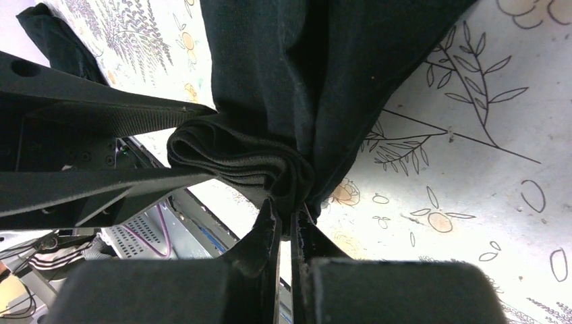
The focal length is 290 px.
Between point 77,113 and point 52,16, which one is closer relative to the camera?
point 77,113

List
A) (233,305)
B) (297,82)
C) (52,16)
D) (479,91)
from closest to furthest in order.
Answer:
(233,305)
(479,91)
(297,82)
(52,16)

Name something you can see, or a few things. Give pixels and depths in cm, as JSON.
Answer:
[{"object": "bunched cloth", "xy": [243, 158], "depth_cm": 12.9}]

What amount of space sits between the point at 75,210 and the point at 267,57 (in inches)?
5.02

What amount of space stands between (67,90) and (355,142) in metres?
0.129

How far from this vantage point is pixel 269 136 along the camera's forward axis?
0.441ft

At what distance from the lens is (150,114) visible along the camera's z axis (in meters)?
0.148

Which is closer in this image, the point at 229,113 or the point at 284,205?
the point at 284,205

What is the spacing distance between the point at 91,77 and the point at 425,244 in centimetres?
44.8

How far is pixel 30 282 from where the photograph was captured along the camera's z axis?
0.680 m

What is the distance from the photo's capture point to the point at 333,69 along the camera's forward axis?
9.7 cm

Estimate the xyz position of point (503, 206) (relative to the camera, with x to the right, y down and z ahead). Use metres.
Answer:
(0.068, 0.013, 0.091)

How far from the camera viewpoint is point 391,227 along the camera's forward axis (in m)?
0.133

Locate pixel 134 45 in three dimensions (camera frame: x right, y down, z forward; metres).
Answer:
(-0.135, -0.105, 0.254)

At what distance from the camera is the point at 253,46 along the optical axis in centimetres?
12.6

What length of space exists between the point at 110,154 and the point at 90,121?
3.1 cm

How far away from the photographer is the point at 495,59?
0.244 feet

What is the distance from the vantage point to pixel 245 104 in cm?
14.6
